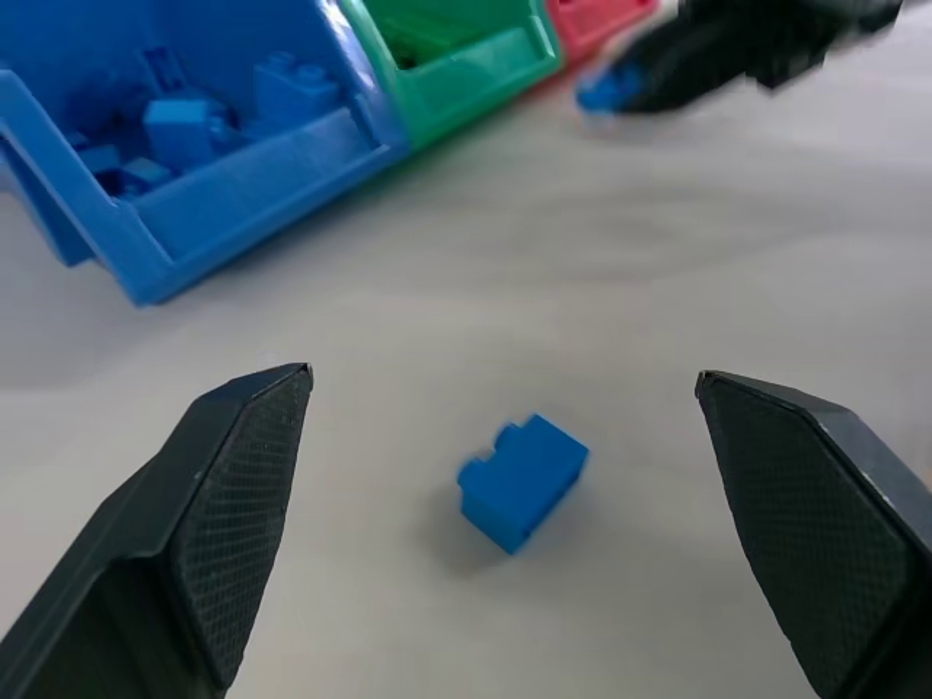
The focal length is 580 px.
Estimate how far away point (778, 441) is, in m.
0.08
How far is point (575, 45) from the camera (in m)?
0.30
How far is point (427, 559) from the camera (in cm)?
14.4
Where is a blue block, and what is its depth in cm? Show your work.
Location: (513, 488)
Edge pixels: (476, 527), (558, 428)
Size in pixels = sqrt((558 - 476)^2 + (527 - 428)^2) = 129 px
Physical size: about 3.4 cm
Depth = focal length * physical size / size in pixels = 580 * 3.4 / 129 = 15.3 cm
